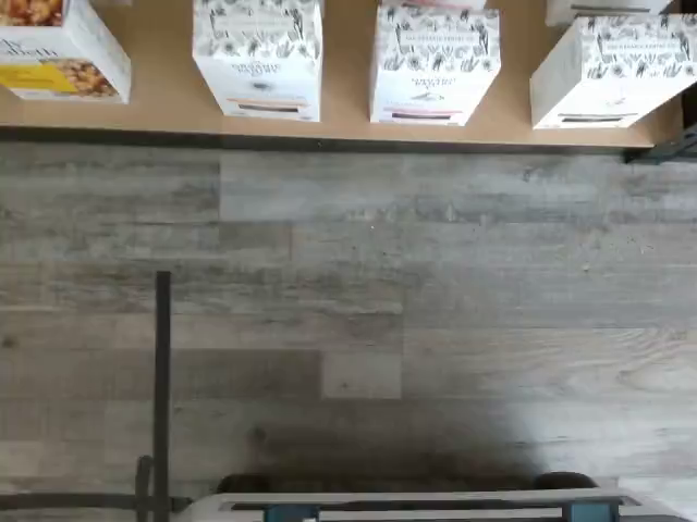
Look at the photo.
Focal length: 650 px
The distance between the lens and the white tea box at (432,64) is 64.7 centimetres.
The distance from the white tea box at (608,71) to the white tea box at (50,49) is 55.3 centimetres.
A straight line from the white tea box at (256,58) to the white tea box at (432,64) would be 17.2 centimetres long.
